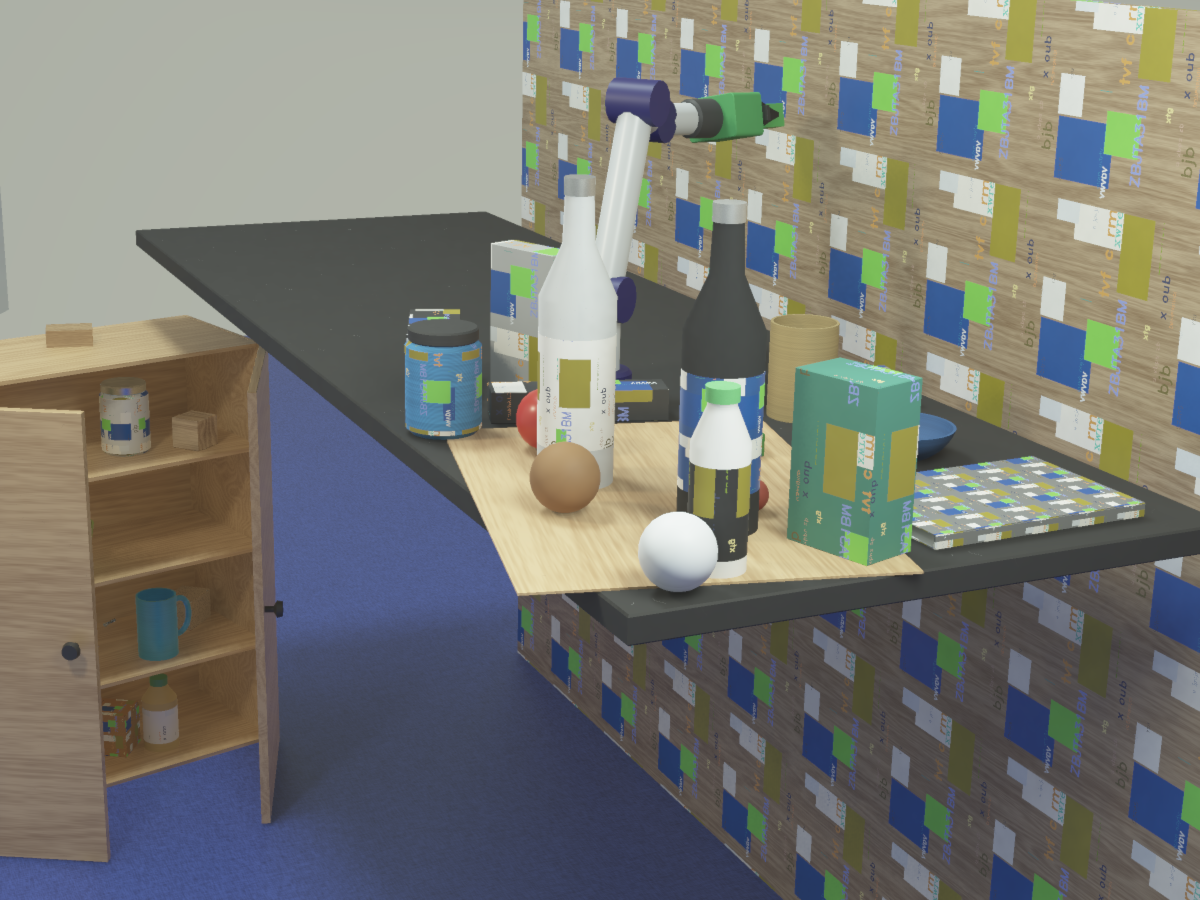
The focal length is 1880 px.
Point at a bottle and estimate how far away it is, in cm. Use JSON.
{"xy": [722, 476], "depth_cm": 158.3}
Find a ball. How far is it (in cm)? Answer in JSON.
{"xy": [677, 552], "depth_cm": 153.9}
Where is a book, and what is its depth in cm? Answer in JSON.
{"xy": [1010, 502], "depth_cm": 178.5}
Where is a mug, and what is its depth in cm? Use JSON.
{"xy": [793, 351], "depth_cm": 207.5}
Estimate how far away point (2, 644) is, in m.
2.803
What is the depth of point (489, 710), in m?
3.464
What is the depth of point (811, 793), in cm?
272.2
